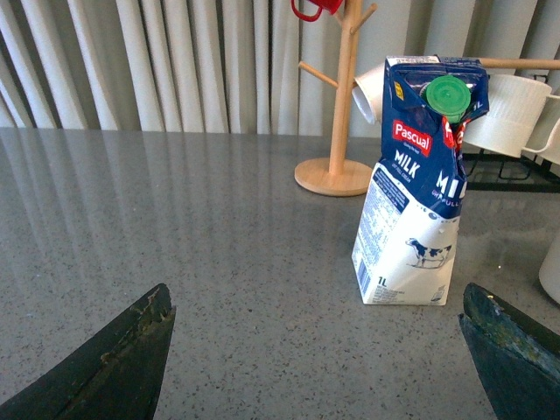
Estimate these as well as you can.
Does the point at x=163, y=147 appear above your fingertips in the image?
yes

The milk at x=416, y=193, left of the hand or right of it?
right

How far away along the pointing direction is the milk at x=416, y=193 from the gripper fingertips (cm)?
15.1

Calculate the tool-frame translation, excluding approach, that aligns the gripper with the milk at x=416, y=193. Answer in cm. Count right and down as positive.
9.1, 4.4

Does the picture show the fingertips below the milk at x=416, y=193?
yes

